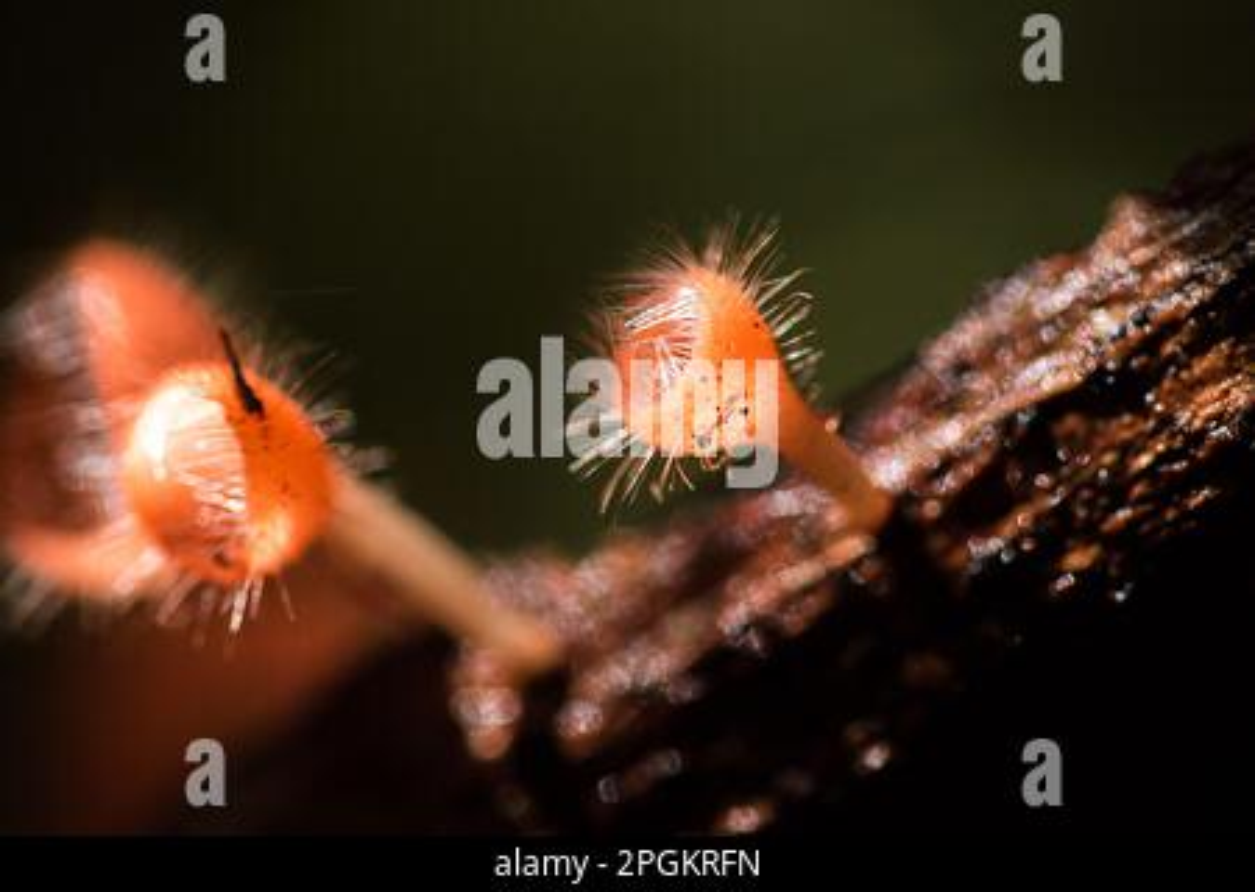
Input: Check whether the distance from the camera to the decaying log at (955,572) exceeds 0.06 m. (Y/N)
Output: Y
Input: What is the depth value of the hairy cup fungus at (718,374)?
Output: Roughly 0.11 m.
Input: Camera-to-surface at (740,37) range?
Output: I'd say 0.17 m.
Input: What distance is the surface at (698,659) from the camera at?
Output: 0.14 m.
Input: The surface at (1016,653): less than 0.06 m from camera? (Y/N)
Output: N
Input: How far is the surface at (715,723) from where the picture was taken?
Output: 0.13 m or so.
